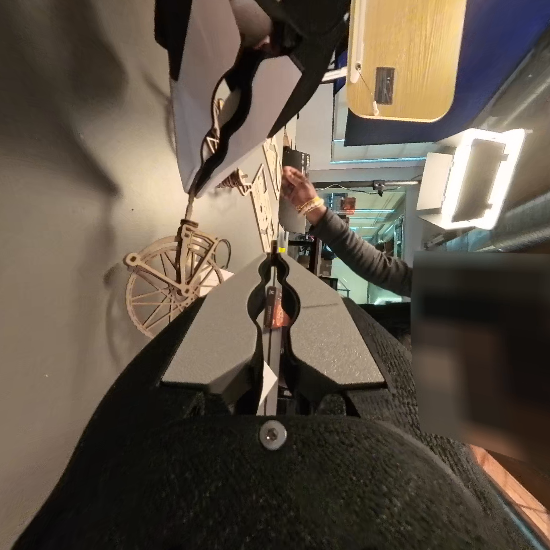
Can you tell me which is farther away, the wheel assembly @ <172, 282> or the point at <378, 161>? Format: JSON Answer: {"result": "point at <378, 161>"}
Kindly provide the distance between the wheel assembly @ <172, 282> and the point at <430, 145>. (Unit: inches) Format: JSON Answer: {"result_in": 225.2}
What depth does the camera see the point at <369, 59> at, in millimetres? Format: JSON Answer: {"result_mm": 477}
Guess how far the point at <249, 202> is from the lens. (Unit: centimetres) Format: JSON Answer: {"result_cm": 37.5}
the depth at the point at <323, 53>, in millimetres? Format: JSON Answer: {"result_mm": 134}
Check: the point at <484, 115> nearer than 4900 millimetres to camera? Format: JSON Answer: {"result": true}
